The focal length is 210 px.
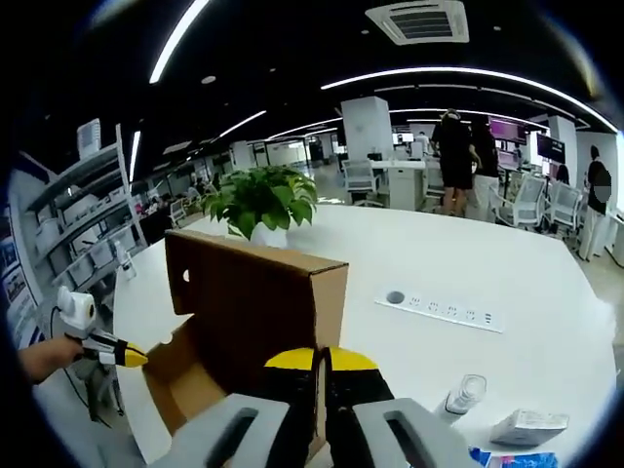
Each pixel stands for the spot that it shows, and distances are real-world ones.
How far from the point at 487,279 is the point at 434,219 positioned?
1.401 feet

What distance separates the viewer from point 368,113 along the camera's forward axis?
441.7 centimetres

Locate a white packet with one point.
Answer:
[531, 425]

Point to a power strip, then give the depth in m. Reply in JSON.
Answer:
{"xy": [444, 310], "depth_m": 0.354}

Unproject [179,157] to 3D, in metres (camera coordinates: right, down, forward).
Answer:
(-4.180, -2.775, 4.608)

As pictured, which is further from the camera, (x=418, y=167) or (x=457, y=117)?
(x=418, y=167)

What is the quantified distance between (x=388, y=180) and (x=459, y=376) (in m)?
3.273

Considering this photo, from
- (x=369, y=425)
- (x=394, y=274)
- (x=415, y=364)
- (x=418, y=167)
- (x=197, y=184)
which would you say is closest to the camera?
(x=369, y=425)

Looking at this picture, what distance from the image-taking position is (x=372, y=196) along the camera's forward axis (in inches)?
126.62

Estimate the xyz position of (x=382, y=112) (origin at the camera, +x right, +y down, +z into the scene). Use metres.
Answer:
(1.664, -3.728, 4.473)

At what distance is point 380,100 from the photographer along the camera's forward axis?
4.302 meters

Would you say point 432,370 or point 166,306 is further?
point 166,306

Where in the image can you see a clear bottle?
(460, 395)

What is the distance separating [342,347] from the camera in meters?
0.332

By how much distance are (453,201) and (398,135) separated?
170.14 inches

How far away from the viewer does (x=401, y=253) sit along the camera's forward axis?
1.903ft

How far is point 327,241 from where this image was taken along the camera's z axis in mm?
726

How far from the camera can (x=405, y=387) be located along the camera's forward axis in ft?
0.783

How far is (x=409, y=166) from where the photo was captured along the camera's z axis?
263.3 centimetres

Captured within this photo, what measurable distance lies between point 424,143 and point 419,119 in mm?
1338
